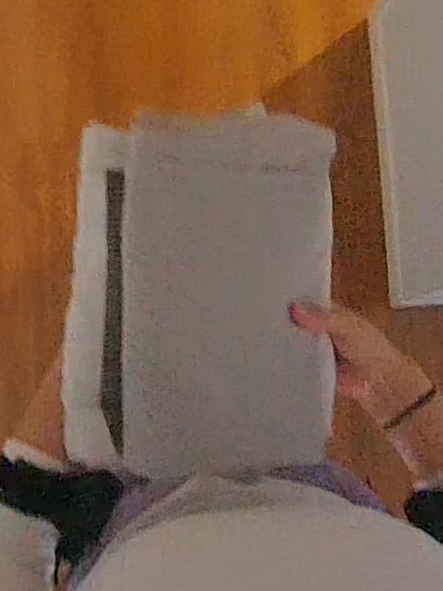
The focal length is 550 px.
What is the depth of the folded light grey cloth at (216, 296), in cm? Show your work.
Endpoints: (198, 119), (198, 473)
True span ≈ 27.4 cm
Span in the image = 473 - 119 = 354 px
Depth = focal length * true span / span in the image = 550 * 27.4 / 354 = 42.6 cm
